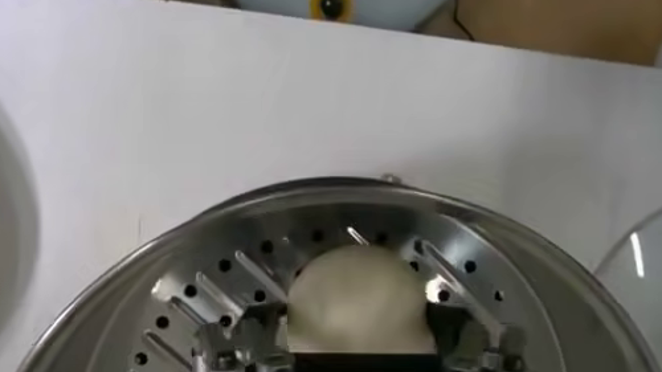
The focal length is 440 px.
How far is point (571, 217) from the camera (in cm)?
41.6
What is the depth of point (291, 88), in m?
0.377
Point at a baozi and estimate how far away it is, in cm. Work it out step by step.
Pixel: (354, 299)
Endpoints: (289, 299), (425, 299)
Size in the image = 425 − 289 = 136 px
True size ≈ 7.2 cm
Distance = focal length × true size / size in the image = 440 × 7.2 / 136 = 23.3 cm
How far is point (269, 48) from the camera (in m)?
0.372
